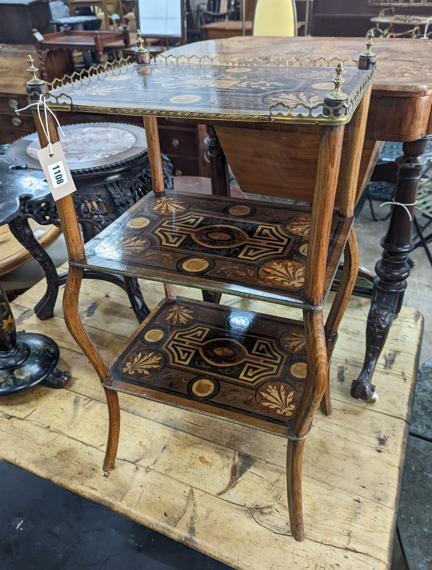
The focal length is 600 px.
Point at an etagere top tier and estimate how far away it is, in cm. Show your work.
Position in the image: (219, 90)
Endpoints: (50, 90), (367, 88)
Size in pixels = √((367 - 50)² + (90 - 88)²) = 317 px
Physical size ≈ 47.1 cm
Distance = focal length · physical size / size in pixels = 600 · 47.1 / 317 = 89.1 cm
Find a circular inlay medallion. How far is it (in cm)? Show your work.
Position in the image: (219, 236)
Endpoints: (192, 236), (247, 236)
Size in pixels = 247 - 192 = 55 px
Physical size ≈ 9.6 cm
Distance = focal length · physical size / size in pixels = 600 · 9.6 / 55 = 104.7 cm
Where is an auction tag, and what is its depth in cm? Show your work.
Position in the image: (56, 171)
Endpoints: (47, 146), (64, 196)
Size in pixels = √((64 - 47)² + (196 - 146)²) = 53 px
Physical size ≈ 7.5 cm
Distance = focal length · physical size / size in pixels = 600 · 7.5 / 53 = 84.9 cm
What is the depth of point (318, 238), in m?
0.825
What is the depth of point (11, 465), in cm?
118.9
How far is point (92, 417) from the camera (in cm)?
128.7
